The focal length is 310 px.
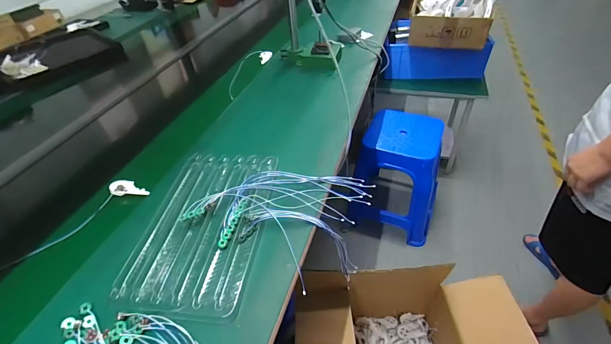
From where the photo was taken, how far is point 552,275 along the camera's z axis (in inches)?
48.84

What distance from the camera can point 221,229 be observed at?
1.995ft

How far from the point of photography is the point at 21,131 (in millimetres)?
1215

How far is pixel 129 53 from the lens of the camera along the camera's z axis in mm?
1901

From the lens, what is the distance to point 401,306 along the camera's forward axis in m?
1.080

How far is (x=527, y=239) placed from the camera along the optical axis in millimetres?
1355

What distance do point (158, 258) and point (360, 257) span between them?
101.8 cm

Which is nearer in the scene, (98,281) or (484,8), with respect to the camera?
(98,281)

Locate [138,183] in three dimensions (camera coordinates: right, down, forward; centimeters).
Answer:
(-39.2, 2.7, 73.6)

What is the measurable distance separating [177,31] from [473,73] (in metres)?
1.609

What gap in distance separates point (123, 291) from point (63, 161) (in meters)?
1.504

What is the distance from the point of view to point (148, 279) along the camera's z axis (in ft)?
1.778

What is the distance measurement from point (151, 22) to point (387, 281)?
1.840 m

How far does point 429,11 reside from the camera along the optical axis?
1370 millimetres

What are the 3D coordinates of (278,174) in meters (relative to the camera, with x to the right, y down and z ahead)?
(-0.062, 0.006, 0.713)

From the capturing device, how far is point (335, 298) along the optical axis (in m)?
0.927

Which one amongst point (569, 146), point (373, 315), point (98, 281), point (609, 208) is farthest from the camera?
point (373, 315)

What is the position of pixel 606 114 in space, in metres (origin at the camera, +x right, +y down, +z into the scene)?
(0.672, -0.128, 0.699)

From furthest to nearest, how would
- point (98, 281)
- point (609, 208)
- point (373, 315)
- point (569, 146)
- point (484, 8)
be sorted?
point (484, 8), point (373, 315), point (569, 146), point (609, 208), point (98, 281)

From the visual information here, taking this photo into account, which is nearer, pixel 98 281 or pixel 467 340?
pixel 98 281

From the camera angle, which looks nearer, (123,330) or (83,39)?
(123,330)

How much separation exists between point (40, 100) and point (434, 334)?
1.715 m

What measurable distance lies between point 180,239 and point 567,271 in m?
1.065
